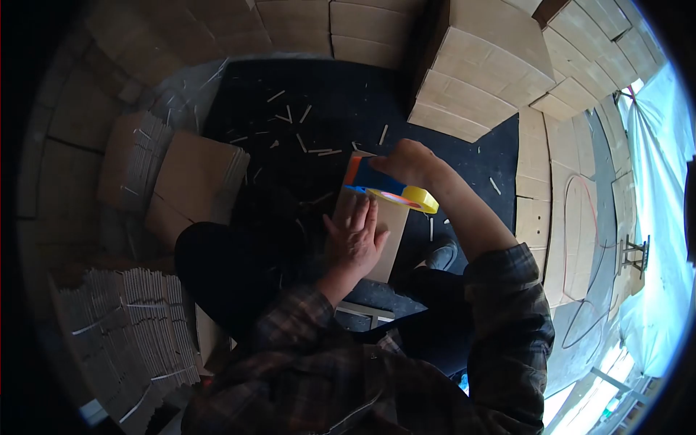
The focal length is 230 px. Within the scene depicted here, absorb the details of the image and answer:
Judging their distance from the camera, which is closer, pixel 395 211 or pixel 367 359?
pixel 367 359

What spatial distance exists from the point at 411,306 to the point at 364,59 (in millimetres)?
869

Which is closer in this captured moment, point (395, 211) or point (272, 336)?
point (272, 336)

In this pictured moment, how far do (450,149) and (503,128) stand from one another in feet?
0.860

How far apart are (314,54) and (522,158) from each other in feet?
2.959

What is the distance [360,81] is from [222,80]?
57.1 cm

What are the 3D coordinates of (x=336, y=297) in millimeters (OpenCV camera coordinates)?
(-42, 150, 371)

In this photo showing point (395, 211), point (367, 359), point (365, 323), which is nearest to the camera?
point (367, 359)

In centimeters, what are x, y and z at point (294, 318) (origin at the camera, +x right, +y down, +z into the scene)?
(-10.1, 16.3, 30.6)

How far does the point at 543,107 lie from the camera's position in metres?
0.679

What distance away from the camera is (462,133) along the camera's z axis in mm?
641

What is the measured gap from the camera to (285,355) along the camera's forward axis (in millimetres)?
233

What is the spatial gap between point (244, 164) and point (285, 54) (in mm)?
468

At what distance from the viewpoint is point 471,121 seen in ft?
1.840

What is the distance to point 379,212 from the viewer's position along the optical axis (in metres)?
0.451

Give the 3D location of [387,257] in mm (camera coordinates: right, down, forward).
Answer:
(56, 94, 452)

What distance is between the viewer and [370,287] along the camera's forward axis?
68.9cm

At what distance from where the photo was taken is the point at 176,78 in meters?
0.690

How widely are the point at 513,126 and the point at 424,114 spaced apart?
0.415 m

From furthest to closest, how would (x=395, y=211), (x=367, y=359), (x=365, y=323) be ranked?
(x=365, y=323) → (x=395, y=211) → (x=367, y=359)

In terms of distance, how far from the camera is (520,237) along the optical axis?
2.301ft

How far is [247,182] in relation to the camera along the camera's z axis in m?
0.685
